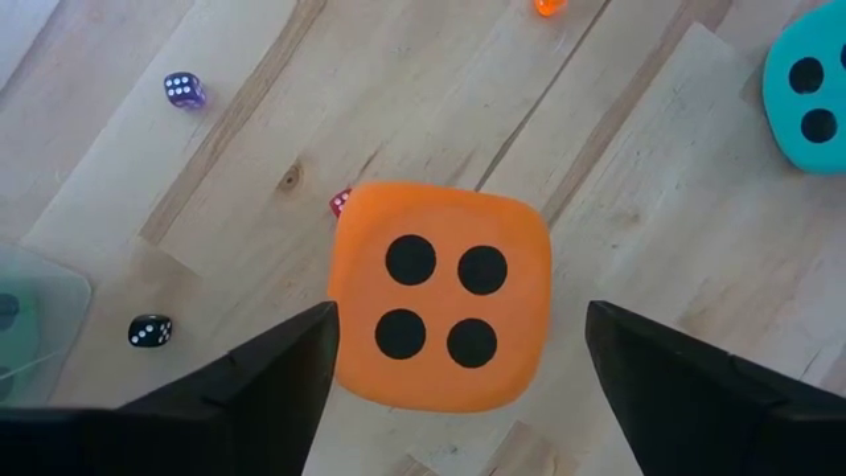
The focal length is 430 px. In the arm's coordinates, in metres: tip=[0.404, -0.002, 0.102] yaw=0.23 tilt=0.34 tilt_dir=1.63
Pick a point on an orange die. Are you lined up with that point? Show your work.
Orange die: pixel (442, 282)
Where the gripper would land: (450, 296)
Gap right in the image ≈ -0.003 m
Gap up in the image ≈ 0.005 m
Image right, in the arm's axes = (cos(yaw), sin(yaw)) = (cos(0.23), sin(0.23)) = (0.974, 0.228)
Image up, in the arm's axes = (-sin(yaw), cos(yaw)) = (-0.228, 0.974)
Move = gap right · image right + gap up · image up = -0.003 · (0.974, 0.228) + 0.005 · (-0.228, 0.974) = (-0.004, 0.004) m
Target = tip + move = (0.404, -0.002) + (-0.004, 0.004) = (0.400, 0.002) m
Length of the move = √((-0.004)² + 0.004²) = 0.006 m
Lined up (within 0.02 m)? 0.006 < 0.02, so yes
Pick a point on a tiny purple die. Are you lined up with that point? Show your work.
Tiny purple die: pixel (183, 87)
Where the gripper would land: (450, 296)
Gap right in the image ≈ -0.121 m
Gap up in the image ≈ 0.092 m
Image right, in the arm's axes = (cos(yaw), sin(yaw)) = (cos(0.23), sin(0.23)) = (0.974, 0.228)
Image up, in the arm's axes = (-sin(yaw), cos(yaw)) = (-0.228, 0.974)
Move = gap right · image right + gap up · image up = -0.121 · (0.974, 0.228) + 0.092 · (-0.228, 0.974) = (-0.139, 0.062) m
Target = tip + move = (0.404, -0.002) + (-0.139, 0.062) = (0.265, 0.060) m
Length of the move = √((-0.139)² + 0.062²) = 0.152 m
Lined up (within 0.02 m)? 0.152 ≥ 0.02, so no
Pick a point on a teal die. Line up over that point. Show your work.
Teal die: pixel (807, 60)
Where the gripper would land: (450, 296)
Gap right in the image ≈ 0.180 m
Gap up in the image ≈ 0.107 m
Image right, in the arm's axes = (cos(yaw), sin(yaw)) = (cos(0.23), sin(0.23)) = (0.974, 0.228)
Image up, in the arm's axes = (-sin(yaw), cos(yaw)) = (-0.228, 0.974)
Move = gap right · image right + gap up · image up = 0.180 · (0.974, 0.228) + 0.107 · (-0.228, 0.974) = (0.151, 0.145) m
Target = tip + move = (0.404, -0.002) + (0.151, 0.145) = (0.555, 0.143) m
Length of the move = √(0.151² + 0.145²) = 0.209 m
Already lined up (within 0.02 m)? 0.209 ≥ 0.02, so no
